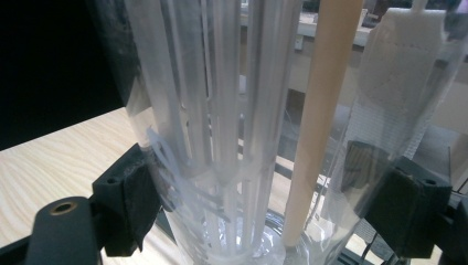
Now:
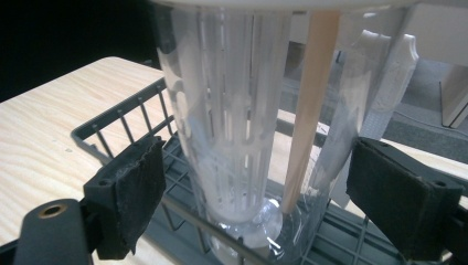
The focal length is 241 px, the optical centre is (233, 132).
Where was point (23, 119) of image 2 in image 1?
[85, 140]
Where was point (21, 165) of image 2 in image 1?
[84, 174]
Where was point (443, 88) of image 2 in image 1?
[451, 153]
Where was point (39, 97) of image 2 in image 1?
[96, 124]
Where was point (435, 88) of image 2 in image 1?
[444, 152]
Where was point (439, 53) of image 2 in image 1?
[444, 120]
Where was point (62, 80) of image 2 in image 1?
[114, 112]
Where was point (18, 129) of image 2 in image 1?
[81, 147]
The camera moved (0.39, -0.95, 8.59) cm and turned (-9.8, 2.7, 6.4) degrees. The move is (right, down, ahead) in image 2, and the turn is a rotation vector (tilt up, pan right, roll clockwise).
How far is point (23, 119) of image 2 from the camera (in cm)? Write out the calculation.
Same point in image 1: (85, 140)
Lens distortion: small
With the camera's turn undone = (85, 140) rotated by (9.8, -2.7, -6.4) degrees = (68, 116)
Parallax in x = 68 - 23 = 45 px
Pixels from centre = 68 - 233 = -165 px
Depth = (focal length * move right - pixels from centre * move ahead) / parallax = (241 * 0.39 - (-165) * 8.59) / 45 = (93.99 - (-1417.35)) / 45 = 1511.34 / 45 = 33.6 cm
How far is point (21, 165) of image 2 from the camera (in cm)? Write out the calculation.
Same point in image 1: (84, 174)
Lens distortion: small
With the camera's turn undone = (84, 174) rotated by (9.8, -2.7, -6.4) degrees = (75, 150)
Parallax in x = 75 - 21 = 54 px
Pixels from centre = 75 - 233 = -158 px
Depth = (focal length * move right - pixels from centre * move ahead) / parallax = (241 * 0.39 - (-158) * 8.59) / 54 = (93.99 - (-1357.22)) / 54 = 1451.21 / 54 = 26.9 cm
